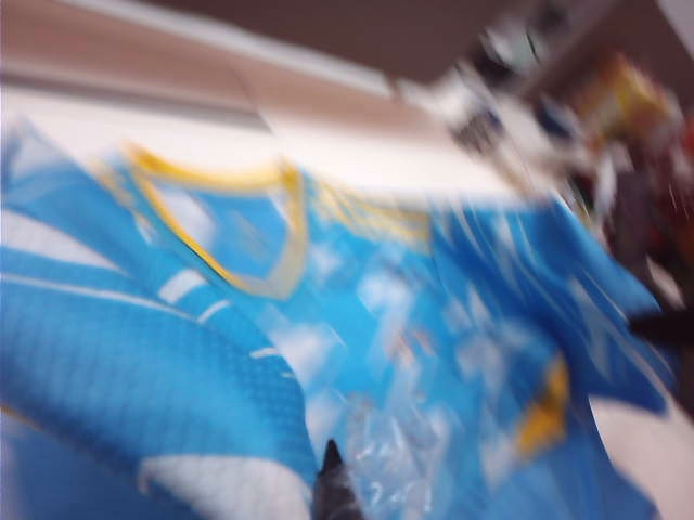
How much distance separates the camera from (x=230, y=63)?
50.7 cm

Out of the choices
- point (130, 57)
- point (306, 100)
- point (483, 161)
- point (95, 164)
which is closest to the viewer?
point (95, 164)

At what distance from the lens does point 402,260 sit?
0.444m

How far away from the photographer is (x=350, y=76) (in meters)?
0.683

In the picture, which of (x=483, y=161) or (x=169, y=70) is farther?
(x=483, y=161)

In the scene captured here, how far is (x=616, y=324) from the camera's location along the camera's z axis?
1.179ft

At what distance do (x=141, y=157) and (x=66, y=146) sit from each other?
46mm

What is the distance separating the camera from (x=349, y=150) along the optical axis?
539 mm

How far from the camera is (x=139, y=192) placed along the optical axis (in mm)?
321

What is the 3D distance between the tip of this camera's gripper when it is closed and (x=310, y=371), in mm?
207

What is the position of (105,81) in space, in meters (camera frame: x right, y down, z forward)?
(-0.189, -0.136, 0.374)

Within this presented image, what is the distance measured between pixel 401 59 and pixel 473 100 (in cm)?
16.7

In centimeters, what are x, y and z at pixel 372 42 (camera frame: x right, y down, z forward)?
(2.1, -28.2, 63.7)

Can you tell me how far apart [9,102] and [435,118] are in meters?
0.603

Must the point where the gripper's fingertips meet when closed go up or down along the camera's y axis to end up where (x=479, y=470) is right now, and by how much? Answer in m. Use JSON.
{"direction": "down", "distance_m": 0.098}

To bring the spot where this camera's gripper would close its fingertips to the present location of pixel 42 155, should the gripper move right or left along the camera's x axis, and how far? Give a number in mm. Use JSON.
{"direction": "left", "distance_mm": 178}

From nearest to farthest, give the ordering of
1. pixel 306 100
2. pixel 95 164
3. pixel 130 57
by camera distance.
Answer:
pixel 95 164
pixel 130 57
pixel 306 100

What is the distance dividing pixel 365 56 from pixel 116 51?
0.340m

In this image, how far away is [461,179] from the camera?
26.88 inches

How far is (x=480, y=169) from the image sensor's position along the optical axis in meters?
0.759

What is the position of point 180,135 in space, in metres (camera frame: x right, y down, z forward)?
(-0.136, -0.097, 0.383)

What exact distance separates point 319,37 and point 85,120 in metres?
0.335

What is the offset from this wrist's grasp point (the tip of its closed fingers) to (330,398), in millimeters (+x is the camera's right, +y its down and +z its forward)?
(-6, 43, 196)

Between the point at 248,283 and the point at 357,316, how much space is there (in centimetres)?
8.3

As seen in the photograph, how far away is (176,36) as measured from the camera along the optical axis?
477 millimetres

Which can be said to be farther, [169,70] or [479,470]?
[169,70]

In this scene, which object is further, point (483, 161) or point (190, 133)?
point (483, 161)
